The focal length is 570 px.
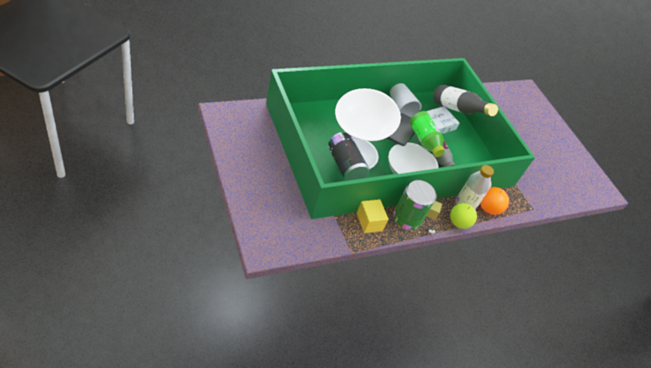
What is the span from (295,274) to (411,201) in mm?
913

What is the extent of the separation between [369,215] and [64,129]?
5.115ft

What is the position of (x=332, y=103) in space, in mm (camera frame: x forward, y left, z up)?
(1637, -21, 231)

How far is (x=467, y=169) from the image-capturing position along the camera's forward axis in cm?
142.2

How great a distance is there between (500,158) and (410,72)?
1.163 ft

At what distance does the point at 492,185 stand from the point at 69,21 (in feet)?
5.186

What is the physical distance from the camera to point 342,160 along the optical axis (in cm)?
138.7

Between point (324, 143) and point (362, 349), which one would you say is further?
point (362, 349)

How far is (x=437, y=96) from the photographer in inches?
65.63

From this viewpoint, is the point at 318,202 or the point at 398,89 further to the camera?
the point at 398,89

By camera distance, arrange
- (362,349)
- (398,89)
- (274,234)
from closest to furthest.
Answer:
(274,234) < (398,89) < (362,349)

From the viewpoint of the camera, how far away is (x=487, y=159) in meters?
1.624

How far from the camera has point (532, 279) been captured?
2352mm

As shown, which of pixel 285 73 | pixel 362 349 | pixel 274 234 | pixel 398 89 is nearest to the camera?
pixel 274 234

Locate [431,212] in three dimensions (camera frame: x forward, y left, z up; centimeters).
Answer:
(142.7, -26.4, -7.2)

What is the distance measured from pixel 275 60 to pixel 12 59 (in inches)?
50.99

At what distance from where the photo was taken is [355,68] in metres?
1.578

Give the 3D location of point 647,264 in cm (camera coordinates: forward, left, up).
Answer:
(254.2, -142.5, -35.5)

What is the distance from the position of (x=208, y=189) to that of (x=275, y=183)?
37.48 inches

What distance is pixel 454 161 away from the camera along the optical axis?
1.588 metres

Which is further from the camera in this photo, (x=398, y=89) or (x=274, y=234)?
(x=398, y=89)

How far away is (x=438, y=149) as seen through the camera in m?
1.478

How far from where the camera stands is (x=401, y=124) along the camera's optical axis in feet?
5.165
